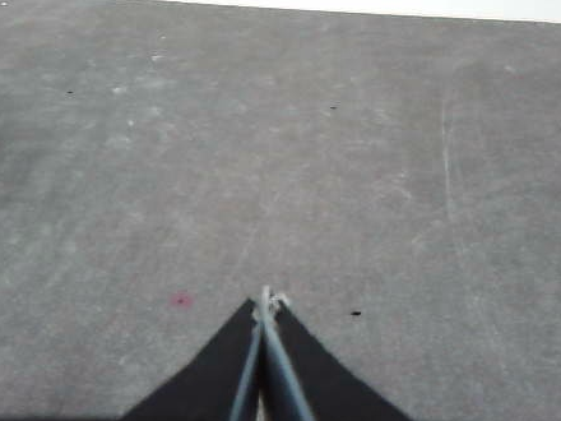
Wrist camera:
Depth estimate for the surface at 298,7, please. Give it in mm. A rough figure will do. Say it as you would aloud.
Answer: seven hundred twenty-eight millimetres
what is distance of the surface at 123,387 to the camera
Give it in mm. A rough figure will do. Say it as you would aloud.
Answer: two hundred fifty-two millimetres
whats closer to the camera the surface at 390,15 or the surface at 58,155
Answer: the surface at 58,155
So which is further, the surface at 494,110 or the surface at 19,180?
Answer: the surface at 494,110
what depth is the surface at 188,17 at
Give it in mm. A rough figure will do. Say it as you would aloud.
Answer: six hundred seventy-eight millimetres
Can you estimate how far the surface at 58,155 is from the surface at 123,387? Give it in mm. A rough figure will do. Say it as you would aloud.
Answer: two hundred twelve millimetres
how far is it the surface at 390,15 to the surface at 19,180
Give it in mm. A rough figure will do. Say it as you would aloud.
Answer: five hundred twenty-four millimetres
